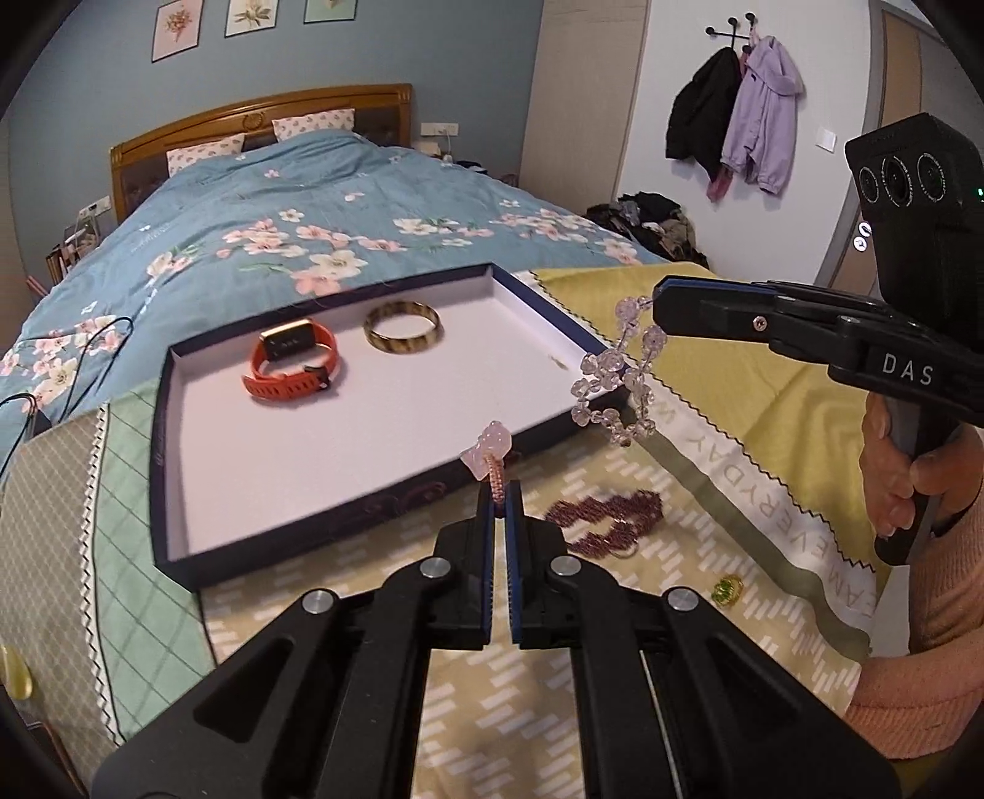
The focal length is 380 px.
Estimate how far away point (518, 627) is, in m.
0.068
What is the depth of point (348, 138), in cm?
142.1
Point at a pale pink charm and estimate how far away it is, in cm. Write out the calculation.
Pixel: (493, 445)
Edge pixels: (469, 469), (508, 430)
Size in the image = sqrt((508 - 469)^2 + (469 - 430)^2) = 55 px
Physical size: about 2.0 cm
Distance from the camera = focal length * physical size / size in the image = 380 * 2.0 / 55 = 13.8 cm
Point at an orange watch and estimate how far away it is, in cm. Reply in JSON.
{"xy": [281, 342], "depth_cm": 24.6}
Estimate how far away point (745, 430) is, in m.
0.256
